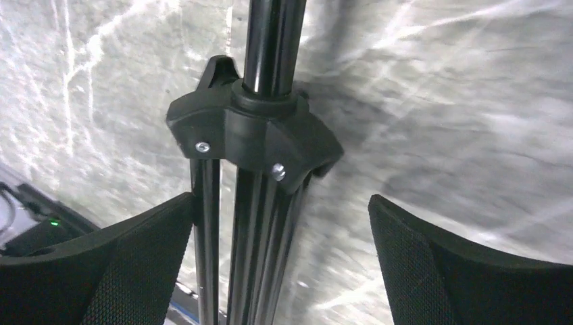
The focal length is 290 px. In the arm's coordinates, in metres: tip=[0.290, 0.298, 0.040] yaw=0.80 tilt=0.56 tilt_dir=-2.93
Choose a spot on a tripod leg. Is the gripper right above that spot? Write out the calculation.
Tripod leg: pixel (205, 168)
Spot straight below the gripper: (280, 198)
Error right in the picture ≈ -0.021 m
Error up in the picture ≈ 0.027 m
Picture right, in the arm's axes = (cos(yaw), sin(yaw)) = (cos(0.80), sin(0.80)) = (0.697, 0.717)
Picture up, in the arm's axes = (-sin(yaw), cos(yaw)) = (-0.717, 0.697)
Move = error right * picture right + error up * picture up = -0.021 * (0.697, 0.717) + 0.027 * (-0.717, 0.697) = (-0.034, 0.004) m
New position = tip + move = (0.290, 0.298) + (-0.034, 0.004) = (0.256, 0.302) m
Distance to move = sqrt((-0.034)^2 + 0.004^2) = 0.034 m
Lined up (within 0.02 m)? 0.034 >= 0.02, so no
